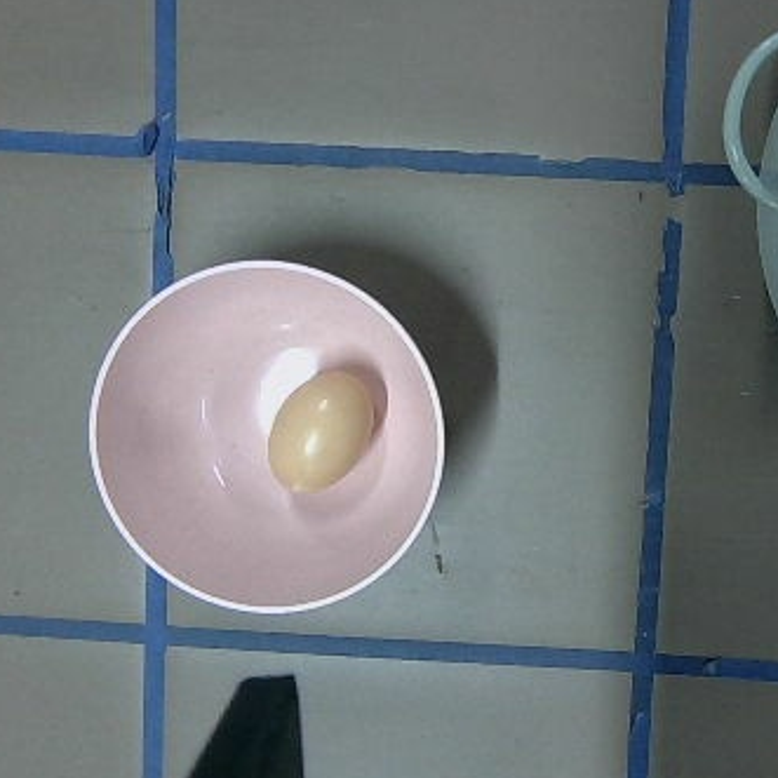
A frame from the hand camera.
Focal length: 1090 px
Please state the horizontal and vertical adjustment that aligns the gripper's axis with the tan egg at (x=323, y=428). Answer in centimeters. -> left: 11.2, then down: 3.3
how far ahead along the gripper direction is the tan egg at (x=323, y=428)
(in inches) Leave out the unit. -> 12.8
